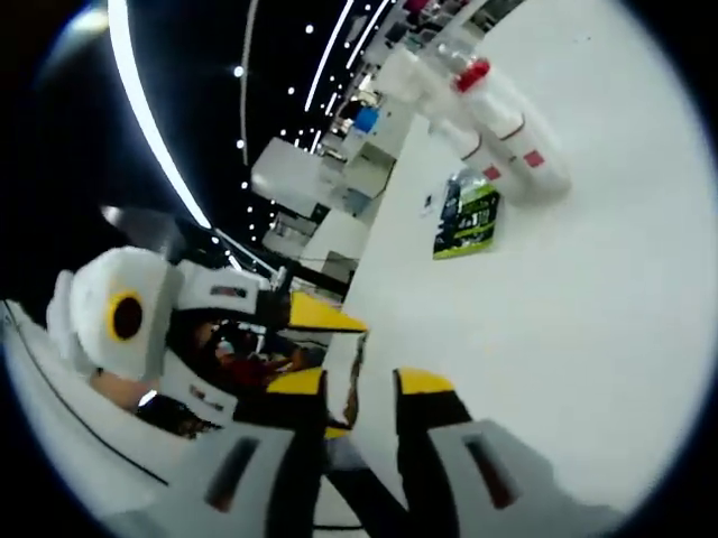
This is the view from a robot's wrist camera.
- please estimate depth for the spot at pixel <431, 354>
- ~9.2in
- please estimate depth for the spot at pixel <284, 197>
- ~172.4in
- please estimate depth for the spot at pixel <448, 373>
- ~7.8in
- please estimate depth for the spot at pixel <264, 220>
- ~203.6in
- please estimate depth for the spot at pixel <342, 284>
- ~35.9in
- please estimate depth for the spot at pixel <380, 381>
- ~11.6in
